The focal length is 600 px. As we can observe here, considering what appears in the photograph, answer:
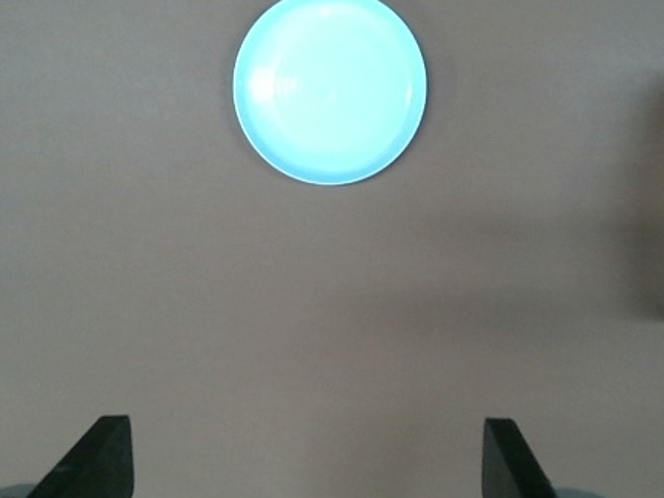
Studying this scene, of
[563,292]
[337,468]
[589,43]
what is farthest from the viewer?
[337,468]

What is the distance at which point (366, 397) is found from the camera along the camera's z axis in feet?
2.12

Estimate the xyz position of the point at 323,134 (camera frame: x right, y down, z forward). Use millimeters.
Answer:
(-8, -113, 586)

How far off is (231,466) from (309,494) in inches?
3.62

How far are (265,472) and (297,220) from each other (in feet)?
0.93

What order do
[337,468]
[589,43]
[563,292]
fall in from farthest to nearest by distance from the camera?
[337,468] → [563,292] → [589,43]

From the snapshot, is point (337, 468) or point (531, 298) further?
point (337, 468)

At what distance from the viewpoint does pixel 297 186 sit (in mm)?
603

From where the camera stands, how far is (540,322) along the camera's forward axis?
0.62 meters

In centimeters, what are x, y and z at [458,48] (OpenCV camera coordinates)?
(12.5, -19.7, 57.4)

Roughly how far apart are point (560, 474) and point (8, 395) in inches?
23.94

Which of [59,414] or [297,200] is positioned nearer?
[297,200]

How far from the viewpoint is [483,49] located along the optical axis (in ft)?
1.88

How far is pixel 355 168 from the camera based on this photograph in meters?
0.59

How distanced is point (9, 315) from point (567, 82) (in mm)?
623

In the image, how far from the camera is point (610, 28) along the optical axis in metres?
0.57

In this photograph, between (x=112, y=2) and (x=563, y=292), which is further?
(x=563, y=292)

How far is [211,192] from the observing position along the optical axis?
60.7cm

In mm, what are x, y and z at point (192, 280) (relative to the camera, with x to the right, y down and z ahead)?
(-144, 32, 625)

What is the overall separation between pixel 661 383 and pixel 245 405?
17.67 inches

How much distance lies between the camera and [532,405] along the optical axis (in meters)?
0.64

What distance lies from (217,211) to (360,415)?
26.6 centimetres

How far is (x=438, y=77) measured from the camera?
0.58m
